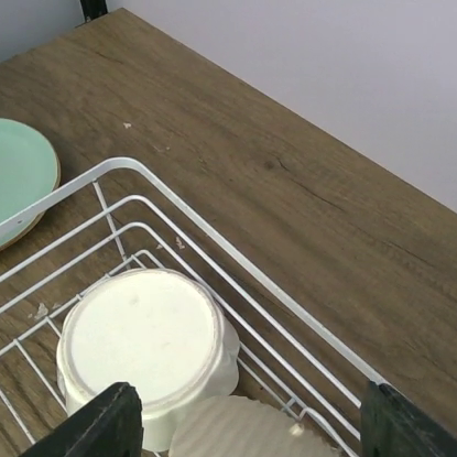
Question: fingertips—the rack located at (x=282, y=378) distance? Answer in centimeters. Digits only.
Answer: 27.7

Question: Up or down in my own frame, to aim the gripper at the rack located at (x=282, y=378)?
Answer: down

